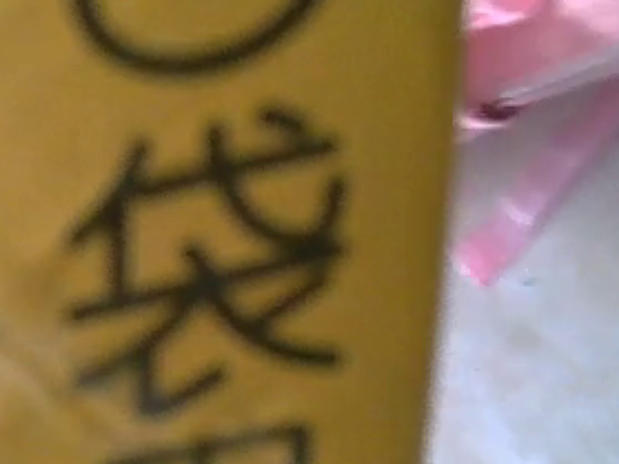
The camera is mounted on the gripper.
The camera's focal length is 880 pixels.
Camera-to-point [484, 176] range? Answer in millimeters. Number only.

388

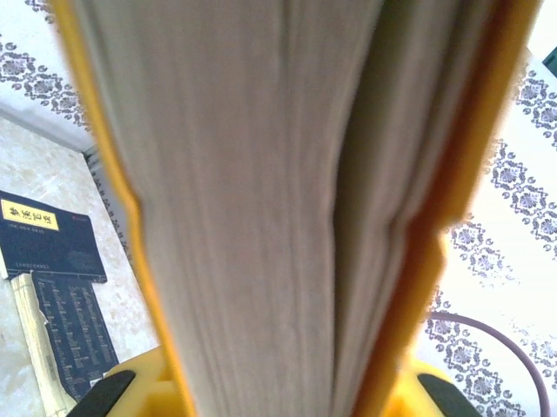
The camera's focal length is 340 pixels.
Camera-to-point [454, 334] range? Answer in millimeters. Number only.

644

